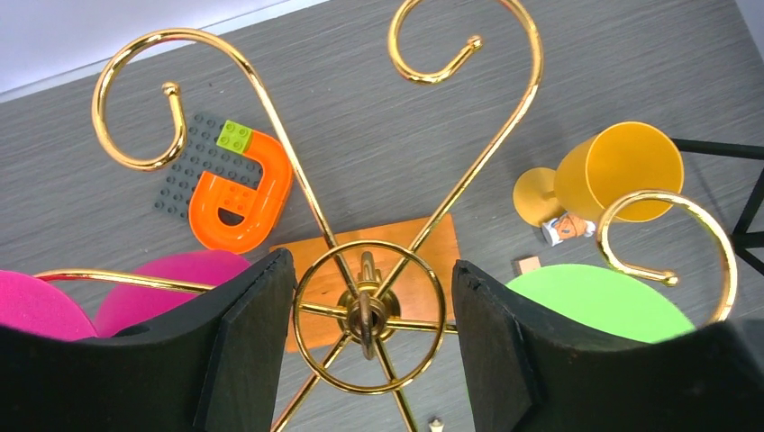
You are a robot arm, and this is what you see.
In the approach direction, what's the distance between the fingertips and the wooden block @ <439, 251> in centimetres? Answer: 17.6
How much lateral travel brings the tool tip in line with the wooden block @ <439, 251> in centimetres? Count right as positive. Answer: 7.0
